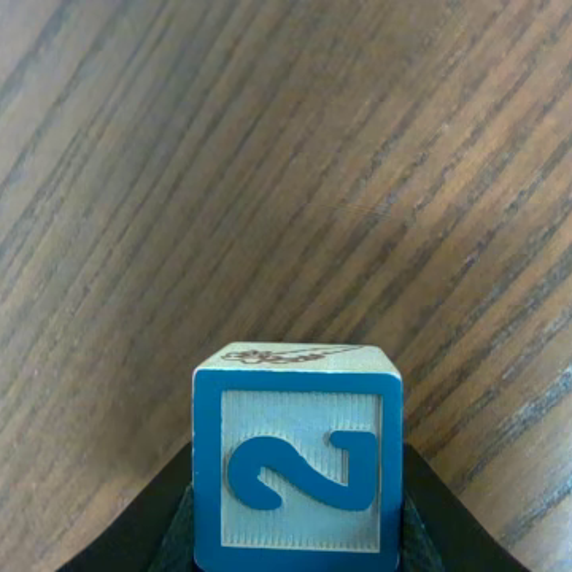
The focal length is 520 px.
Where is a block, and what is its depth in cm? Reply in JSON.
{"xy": [297, 402], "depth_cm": 7.2}
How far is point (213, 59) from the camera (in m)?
0.113
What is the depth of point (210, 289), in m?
0.113
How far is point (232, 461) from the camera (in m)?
0.072
